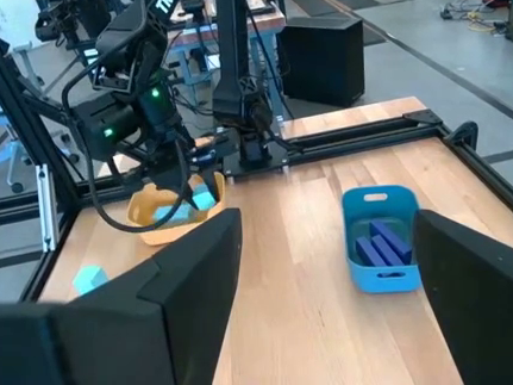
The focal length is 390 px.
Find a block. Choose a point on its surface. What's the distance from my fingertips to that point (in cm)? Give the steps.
Where the fingertips would meet: at (324, 233), depth ≈ 10.9 cm
Block: at (379, 229), depth ≈ 54.4 cm
Ahead = object depth - fingertip depth = 54.4 - 10.9 = 43.5 cm
Right of the fingertips ≈ 11.9 cm
Down from the fingertips ≈ 6.8 cm
Straight-line distance = √(ahead² + right² + down²) = √(43.5² + 11.9² + 6.8²) = 45.6 cm
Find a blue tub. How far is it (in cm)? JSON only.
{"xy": [381, 202], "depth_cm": 57.9}
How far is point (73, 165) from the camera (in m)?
0.73
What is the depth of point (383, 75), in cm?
319.2
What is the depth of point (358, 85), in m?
2.75
